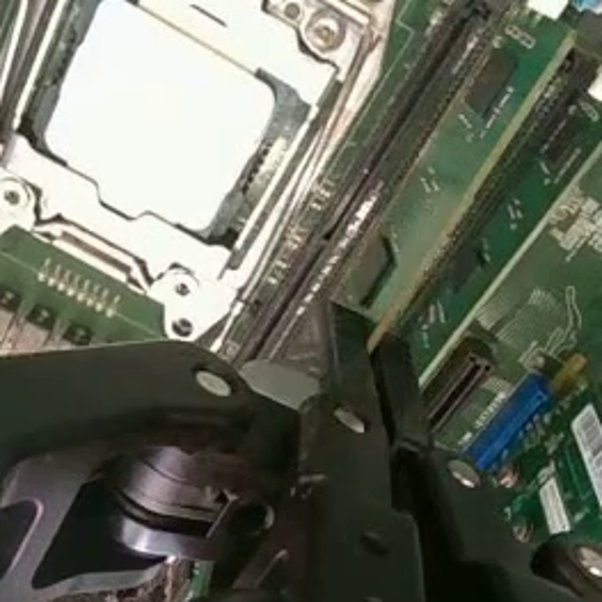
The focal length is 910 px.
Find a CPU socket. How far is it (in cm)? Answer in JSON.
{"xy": [177, 88], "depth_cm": 19.8}
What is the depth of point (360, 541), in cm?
9.6
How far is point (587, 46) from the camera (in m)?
0.18
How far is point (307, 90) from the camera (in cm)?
19.8
